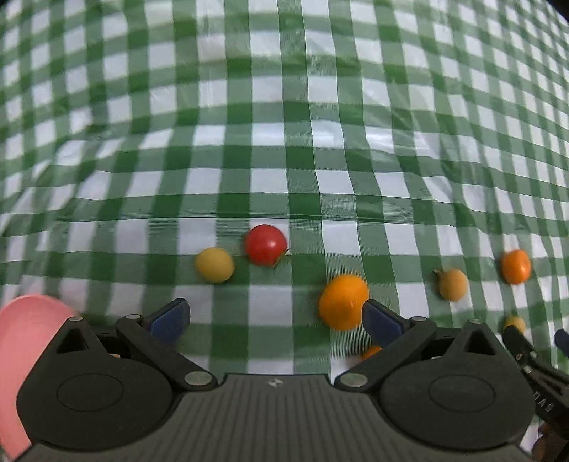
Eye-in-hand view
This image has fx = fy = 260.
So if the orange fruit at <343, 301> were to go to where the small yellow fruit at <214, 265> is, what's that move in the camera's left/right, up/down and forward/back?
9.1 centimetres left, 2.3 centimetres up, 1.9 centimetres forward.
Looking at the gripper camera image, is the red tomato at <265, 244> wider than 1 centimetre?
Yep.
